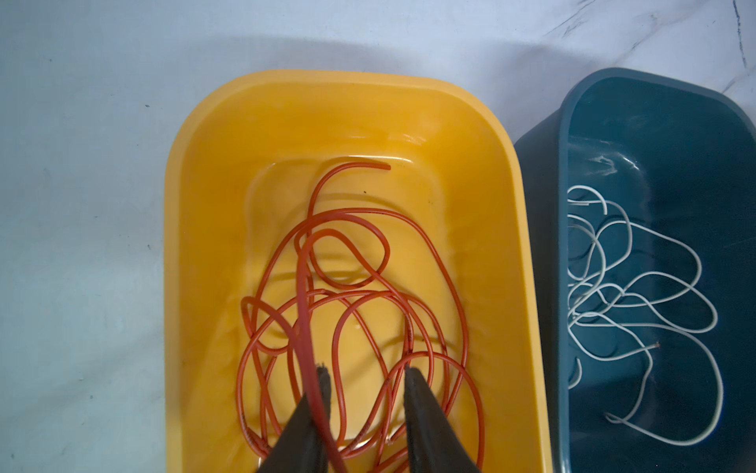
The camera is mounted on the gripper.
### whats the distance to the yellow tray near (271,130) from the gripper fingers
12.6 centimetres.

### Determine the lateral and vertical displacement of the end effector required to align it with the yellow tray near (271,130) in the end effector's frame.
5.2 centimetres left, 6.9 centimetres up.

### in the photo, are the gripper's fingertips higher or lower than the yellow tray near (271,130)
Lower.

